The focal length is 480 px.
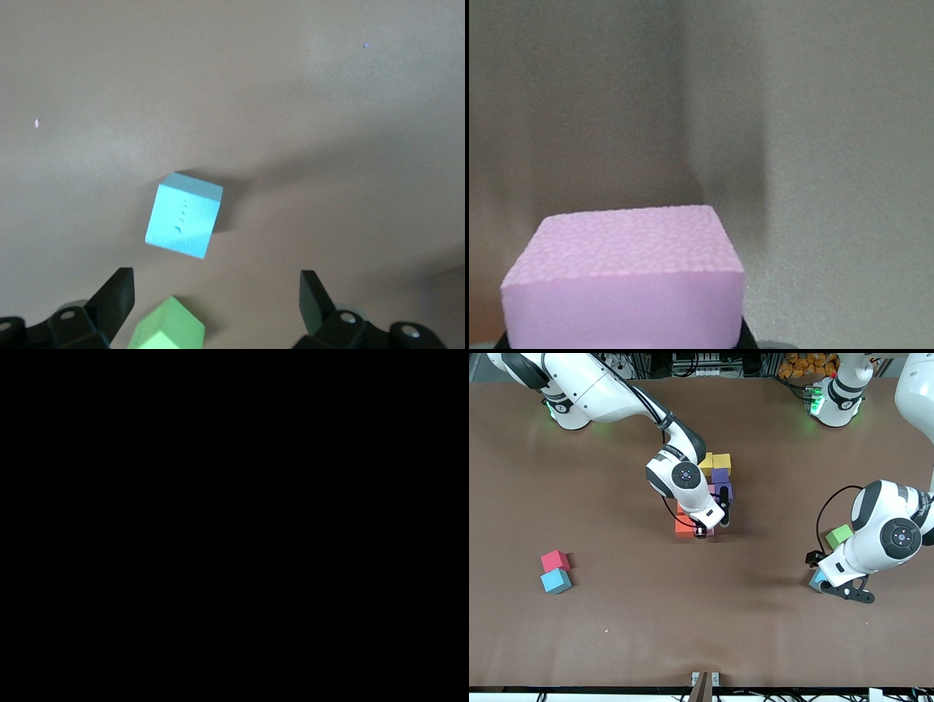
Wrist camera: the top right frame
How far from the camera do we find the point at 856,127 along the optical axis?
0.19 meters

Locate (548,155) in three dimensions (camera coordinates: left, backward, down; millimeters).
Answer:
(60, -186, -7)

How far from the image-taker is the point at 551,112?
0.605ft

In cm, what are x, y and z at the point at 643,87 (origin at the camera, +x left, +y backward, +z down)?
(2.3, -18.6, -3.4)

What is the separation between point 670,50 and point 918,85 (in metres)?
0.10

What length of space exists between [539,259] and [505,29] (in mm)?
103

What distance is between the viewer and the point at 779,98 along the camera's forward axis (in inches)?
7.45

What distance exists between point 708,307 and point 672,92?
93 mm

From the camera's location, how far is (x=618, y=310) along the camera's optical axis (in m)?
0.12

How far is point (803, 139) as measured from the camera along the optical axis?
191 millimetres

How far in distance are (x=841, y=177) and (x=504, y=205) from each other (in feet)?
0.44

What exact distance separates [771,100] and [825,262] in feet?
0.22

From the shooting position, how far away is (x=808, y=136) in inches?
7.54

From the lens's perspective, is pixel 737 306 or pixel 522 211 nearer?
pixel 737 306

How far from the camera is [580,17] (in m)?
0.18

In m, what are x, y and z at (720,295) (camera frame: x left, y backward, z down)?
(-0.004, -0.120, 0.029)

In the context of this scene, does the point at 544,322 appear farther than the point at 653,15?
No

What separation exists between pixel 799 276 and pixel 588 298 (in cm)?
10.5

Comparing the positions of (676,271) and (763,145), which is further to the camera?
(763,145)

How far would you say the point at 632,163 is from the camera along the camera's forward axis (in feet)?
0.62

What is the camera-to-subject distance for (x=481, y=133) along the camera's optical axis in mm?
183
